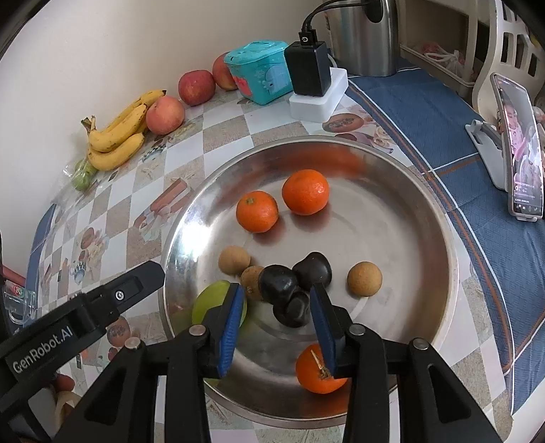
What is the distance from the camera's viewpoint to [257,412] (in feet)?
0.332

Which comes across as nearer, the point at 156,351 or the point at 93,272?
the point at 156,351

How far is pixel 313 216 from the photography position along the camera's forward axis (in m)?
0.194

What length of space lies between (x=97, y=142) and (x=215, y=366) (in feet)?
1.566

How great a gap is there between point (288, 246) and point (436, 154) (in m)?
0.201

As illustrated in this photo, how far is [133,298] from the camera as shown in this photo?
10.1cm

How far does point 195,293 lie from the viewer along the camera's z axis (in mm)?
181

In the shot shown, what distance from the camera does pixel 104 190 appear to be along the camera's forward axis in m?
0.330

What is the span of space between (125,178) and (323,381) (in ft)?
1.319

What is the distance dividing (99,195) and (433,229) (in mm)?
508

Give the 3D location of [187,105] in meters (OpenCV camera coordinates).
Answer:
(-0.179, -0.247, 0.388)

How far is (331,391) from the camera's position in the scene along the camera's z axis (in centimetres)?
10.6

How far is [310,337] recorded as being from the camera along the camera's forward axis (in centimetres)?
14.7

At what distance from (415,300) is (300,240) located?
11.0cm

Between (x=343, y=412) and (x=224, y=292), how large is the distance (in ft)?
0.390

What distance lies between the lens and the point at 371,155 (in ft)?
0.561

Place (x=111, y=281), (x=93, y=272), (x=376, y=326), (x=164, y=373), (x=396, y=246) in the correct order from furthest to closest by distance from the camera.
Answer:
(x=93, y=272) > (x=396, y=246) > (x=376, y=326) > (x=111, y=281) > (x=164, y=373)

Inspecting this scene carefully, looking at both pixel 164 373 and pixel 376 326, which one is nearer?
pixel 164 373

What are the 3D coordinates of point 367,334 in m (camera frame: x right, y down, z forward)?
(0.036, 0.042, 0.069)

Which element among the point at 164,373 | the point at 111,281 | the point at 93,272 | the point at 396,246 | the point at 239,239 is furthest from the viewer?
the point at 93,272

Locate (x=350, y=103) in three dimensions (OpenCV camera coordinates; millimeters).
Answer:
(108, -167, 259)

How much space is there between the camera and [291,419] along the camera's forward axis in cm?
9.4
